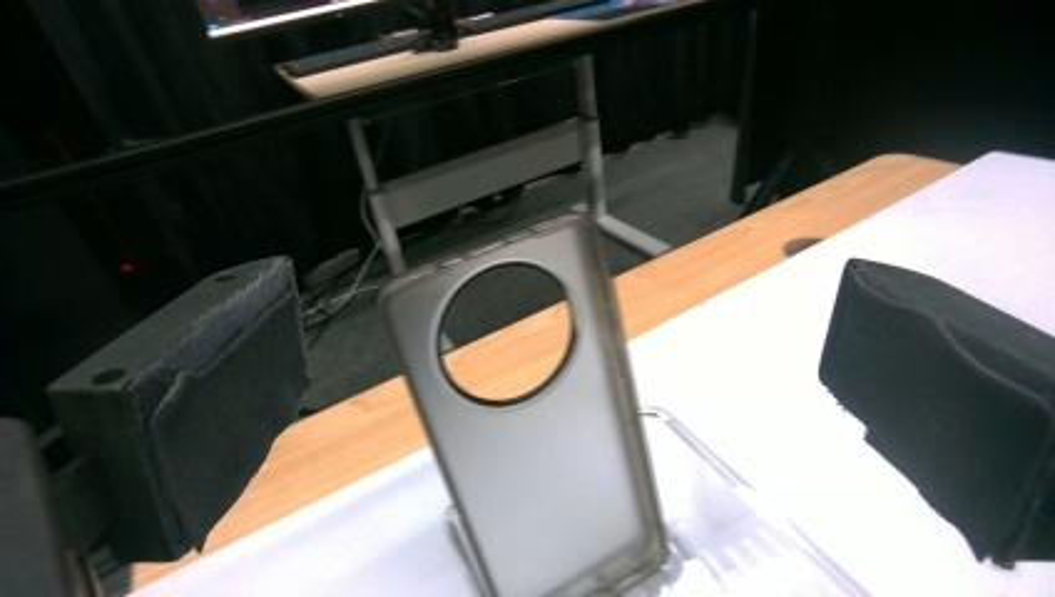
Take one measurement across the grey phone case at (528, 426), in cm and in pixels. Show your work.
Physical size: about 8.0 cm
Opposite edges: (438, 459), (632, 389)
Size in the image = sqrt((632 - 438)^2 + (459 - 389)^2) = 206 px
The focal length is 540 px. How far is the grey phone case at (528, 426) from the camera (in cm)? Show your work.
Distance from the camera = focal length * physical size / size in the image = 540 * 8.0 / 206 = 21.0 cm
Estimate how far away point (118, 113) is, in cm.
154.6
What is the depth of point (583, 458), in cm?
21.2
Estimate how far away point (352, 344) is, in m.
1.634
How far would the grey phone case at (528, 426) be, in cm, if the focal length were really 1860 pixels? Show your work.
Distance from the camera = focal length * physical size / size in the image = 1860 * 8.0 / 206 = 72.2 cm
